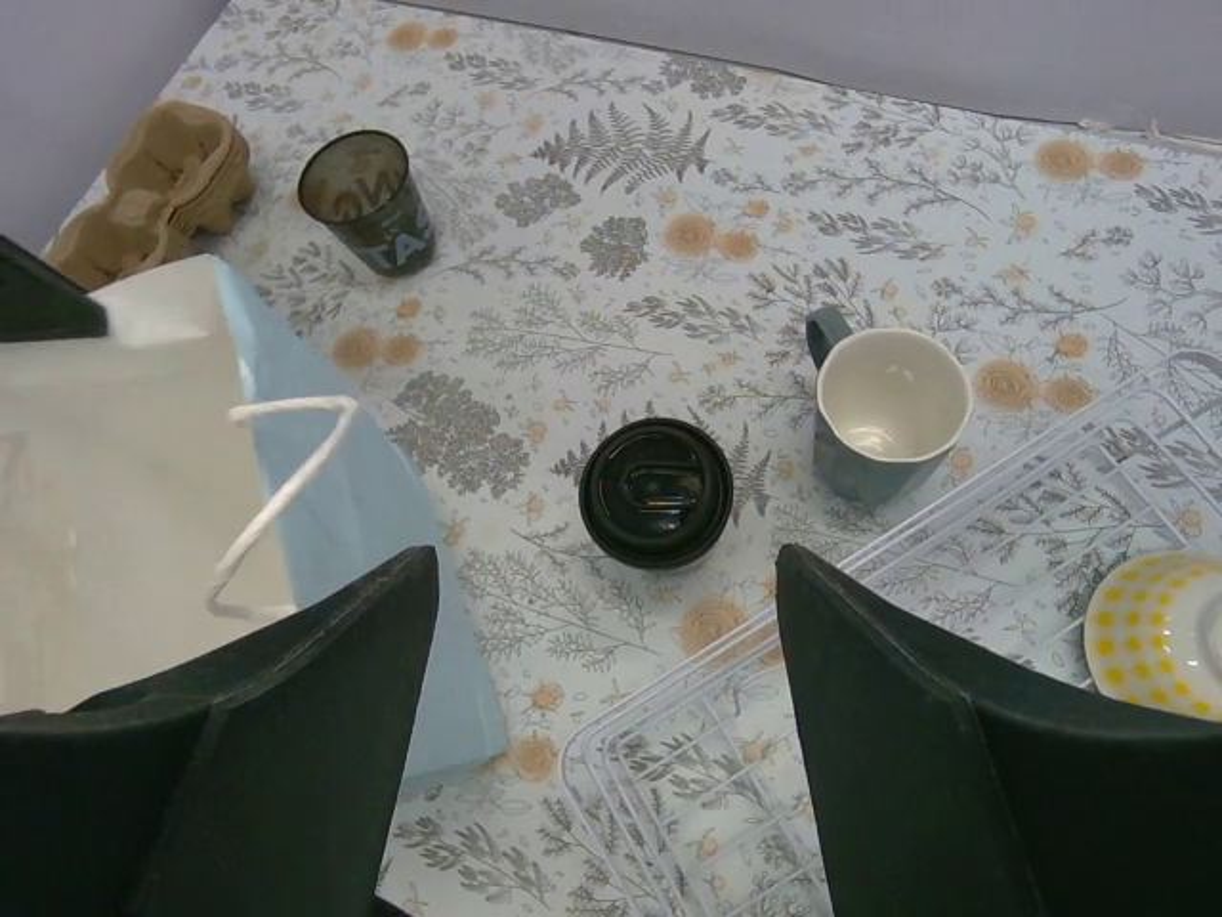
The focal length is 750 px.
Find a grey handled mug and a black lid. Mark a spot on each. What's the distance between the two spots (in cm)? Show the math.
Grey handled mug: at (892, 392), depth ≈ 43.0 cm
Black lid: at (655, 482), depth ≈ 42.2 cm
Difference in the image plane ≈ 14.6 cm
Depth difference = 43.0 - 42.2 = 0.8 cm
Total distance = √(difference in the image plane² + depth difference²) = √(14.6² + 0.8²) = 14.6 cm
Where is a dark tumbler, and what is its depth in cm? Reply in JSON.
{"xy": [358, 190], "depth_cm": 61.5}
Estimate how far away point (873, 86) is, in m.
0.637
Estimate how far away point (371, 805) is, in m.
0.110
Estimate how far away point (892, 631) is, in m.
0.098
